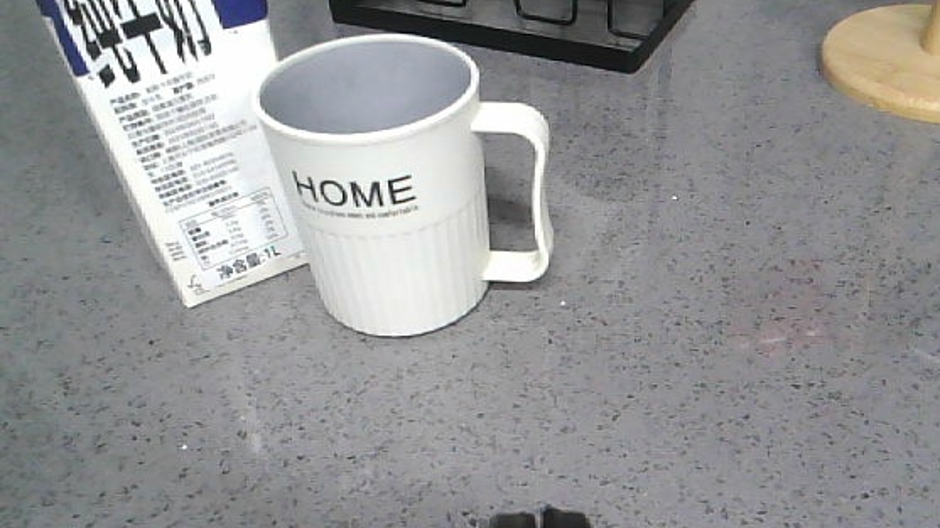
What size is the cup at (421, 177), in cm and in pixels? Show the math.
Actual span ≈ 11.7 cm
Edges: (372, 36), (468, 310)
Span in pixels = √((468 - 372)² + (310 - 36)²) = 290 px
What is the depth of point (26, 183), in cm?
43.7
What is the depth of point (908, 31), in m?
0.512
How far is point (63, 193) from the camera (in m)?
0.432
